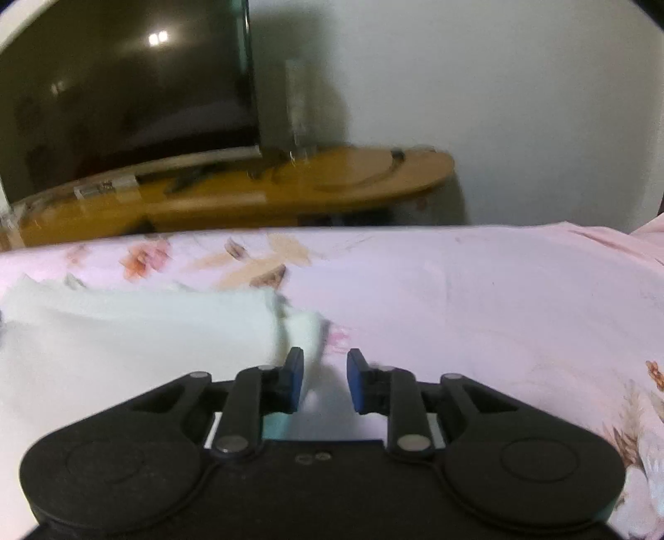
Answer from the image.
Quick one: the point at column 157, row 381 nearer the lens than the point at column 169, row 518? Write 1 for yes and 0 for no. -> 0
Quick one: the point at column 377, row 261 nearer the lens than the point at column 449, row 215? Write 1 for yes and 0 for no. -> 1
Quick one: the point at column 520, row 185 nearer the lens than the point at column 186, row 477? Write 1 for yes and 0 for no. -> 0
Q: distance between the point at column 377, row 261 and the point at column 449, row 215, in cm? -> About 88.6 centimetres.
